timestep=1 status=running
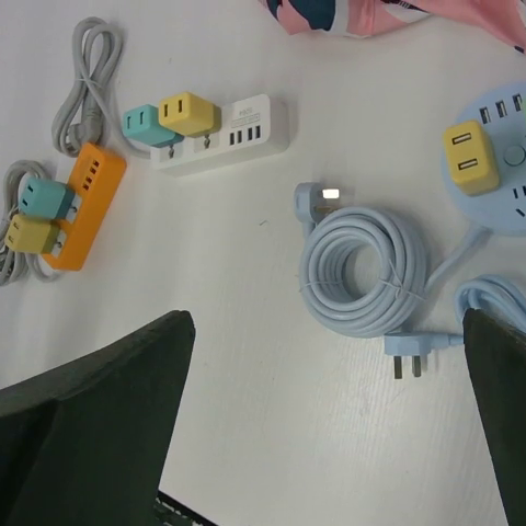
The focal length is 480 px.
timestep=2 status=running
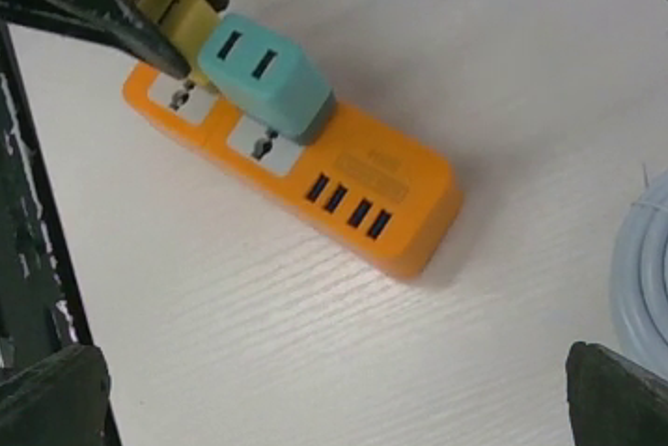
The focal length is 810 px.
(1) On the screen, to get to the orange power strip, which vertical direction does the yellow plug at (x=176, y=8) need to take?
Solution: Down
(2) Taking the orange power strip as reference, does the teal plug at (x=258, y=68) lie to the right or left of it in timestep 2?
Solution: Left
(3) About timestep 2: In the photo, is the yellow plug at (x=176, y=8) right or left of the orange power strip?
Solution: Left
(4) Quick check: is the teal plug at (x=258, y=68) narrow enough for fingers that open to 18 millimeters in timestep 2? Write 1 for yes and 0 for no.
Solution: 0
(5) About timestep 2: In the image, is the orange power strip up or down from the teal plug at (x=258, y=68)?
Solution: Down
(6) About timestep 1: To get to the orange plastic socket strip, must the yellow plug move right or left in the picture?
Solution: Left
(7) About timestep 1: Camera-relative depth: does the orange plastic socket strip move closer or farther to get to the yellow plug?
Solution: Closer
